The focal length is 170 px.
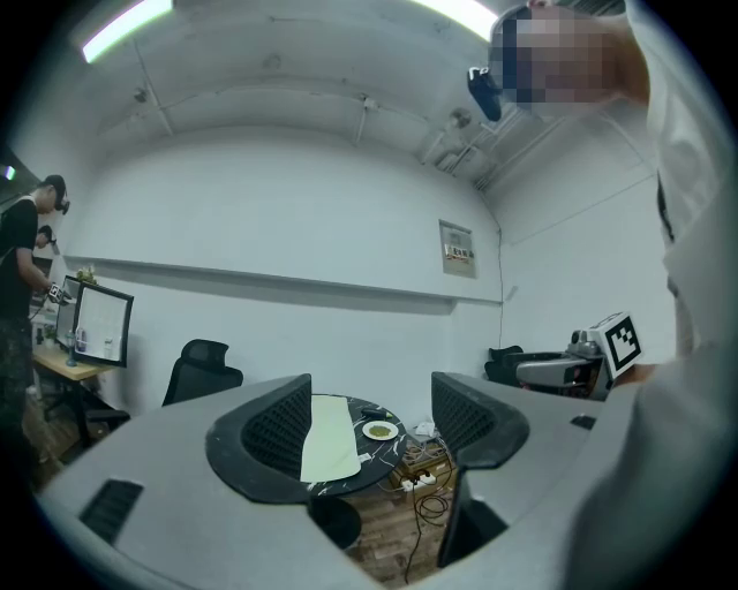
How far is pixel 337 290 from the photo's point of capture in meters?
1.276

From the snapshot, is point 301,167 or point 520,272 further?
point 520,272

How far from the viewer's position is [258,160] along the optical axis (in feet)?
3.762

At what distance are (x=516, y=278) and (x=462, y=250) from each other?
2.169 feet

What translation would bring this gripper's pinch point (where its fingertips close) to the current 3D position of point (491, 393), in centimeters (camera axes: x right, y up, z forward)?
(3.9, 1.4, -5.5)

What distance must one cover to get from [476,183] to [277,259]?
255.5 centimetres

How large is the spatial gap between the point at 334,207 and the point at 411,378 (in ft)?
4.881

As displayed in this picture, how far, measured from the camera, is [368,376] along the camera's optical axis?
1222mm

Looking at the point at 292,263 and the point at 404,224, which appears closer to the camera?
the point at 292,263

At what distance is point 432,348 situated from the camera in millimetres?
1415

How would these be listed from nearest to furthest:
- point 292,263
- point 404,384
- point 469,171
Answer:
point 292,263
point 404,384
point 469,171

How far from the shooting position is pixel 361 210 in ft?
4.325

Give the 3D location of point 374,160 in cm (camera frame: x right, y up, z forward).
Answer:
(1.6, 132.3, 148.9)

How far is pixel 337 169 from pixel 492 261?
1.831 meters

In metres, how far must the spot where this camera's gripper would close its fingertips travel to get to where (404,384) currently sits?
1.381

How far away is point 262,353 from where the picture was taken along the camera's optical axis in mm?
1054

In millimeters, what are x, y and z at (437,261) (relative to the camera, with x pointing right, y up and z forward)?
(560, 277, 1434)

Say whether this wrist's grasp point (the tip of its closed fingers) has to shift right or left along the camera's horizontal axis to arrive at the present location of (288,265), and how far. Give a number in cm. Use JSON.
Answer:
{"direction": "left", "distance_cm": 56.3}

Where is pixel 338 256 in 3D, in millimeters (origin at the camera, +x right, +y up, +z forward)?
(-239, 257, 1187)

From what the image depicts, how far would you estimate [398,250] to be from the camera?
1337 mm

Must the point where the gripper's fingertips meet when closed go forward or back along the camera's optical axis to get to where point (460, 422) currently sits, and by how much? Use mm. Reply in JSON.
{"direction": "back", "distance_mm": 49}

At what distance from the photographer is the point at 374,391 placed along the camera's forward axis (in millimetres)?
1211

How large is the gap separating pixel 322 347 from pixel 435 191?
1846 mm

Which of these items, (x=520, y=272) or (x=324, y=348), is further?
(x=520, y=272)

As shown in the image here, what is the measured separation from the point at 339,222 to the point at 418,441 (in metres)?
1.724

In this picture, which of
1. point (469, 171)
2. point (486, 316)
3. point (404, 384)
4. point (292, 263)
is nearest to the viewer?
point (292, 263)

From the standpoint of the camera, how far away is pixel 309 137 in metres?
1.339
